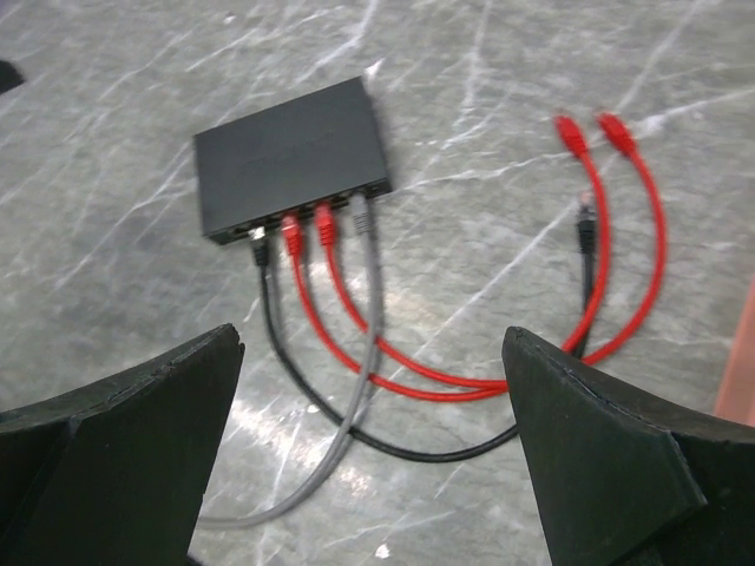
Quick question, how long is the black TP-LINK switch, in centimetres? Approx. 15.8 centimeters.
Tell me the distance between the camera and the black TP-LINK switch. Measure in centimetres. Approx. 37.8 centimeters.
